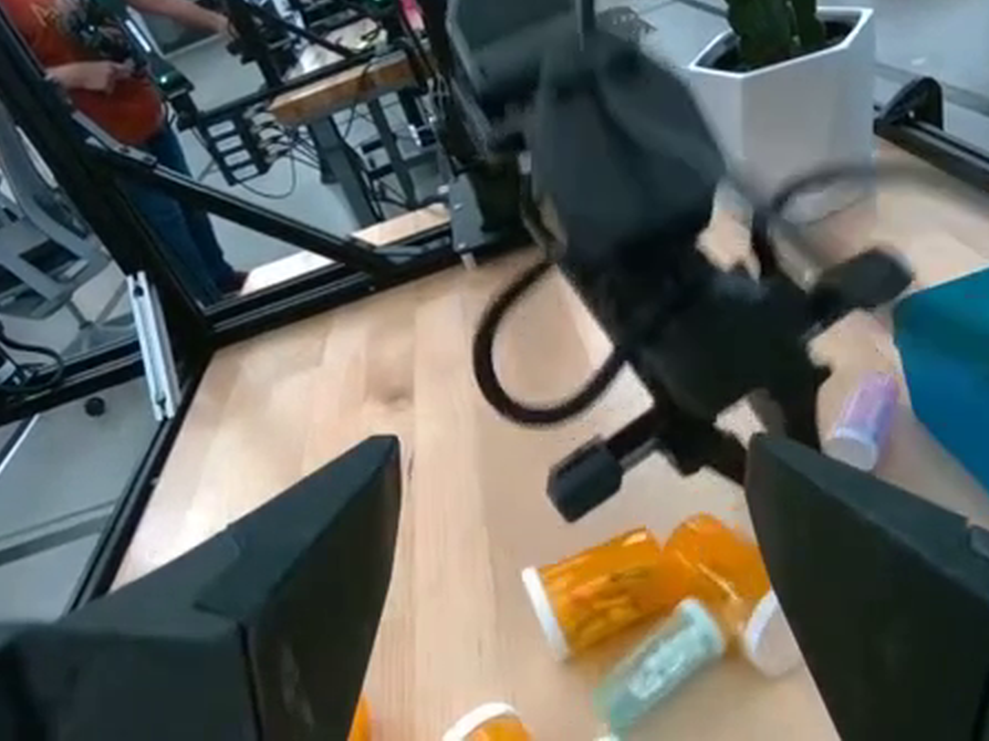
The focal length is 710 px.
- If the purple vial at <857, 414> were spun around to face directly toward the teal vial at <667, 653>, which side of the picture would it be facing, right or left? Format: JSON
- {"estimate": "left"}
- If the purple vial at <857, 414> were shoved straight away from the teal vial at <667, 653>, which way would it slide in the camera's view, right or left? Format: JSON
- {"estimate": "right"}
